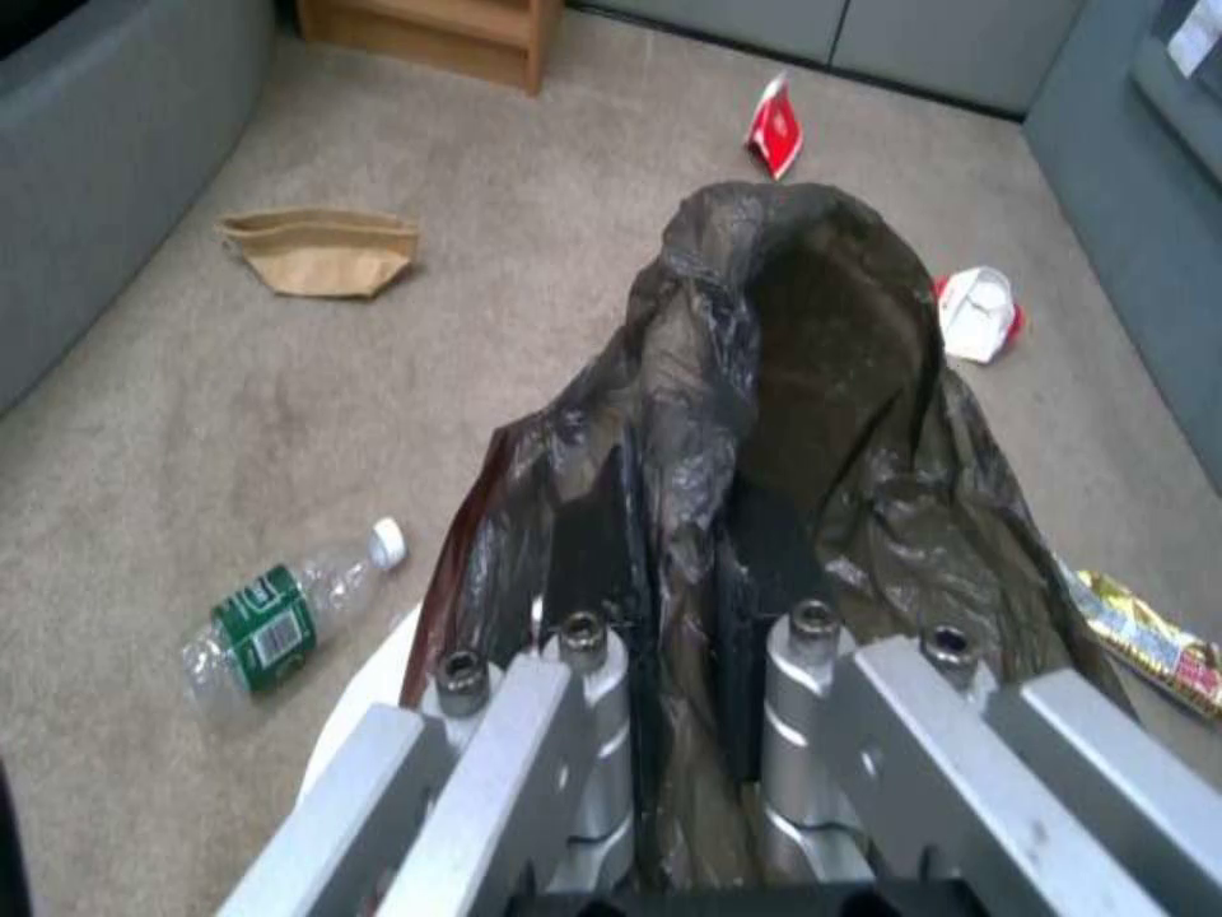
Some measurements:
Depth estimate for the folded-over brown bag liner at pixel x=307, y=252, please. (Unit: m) Depth: 0.742 m.
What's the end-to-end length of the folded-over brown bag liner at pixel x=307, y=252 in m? It comes to about 0.205 m.
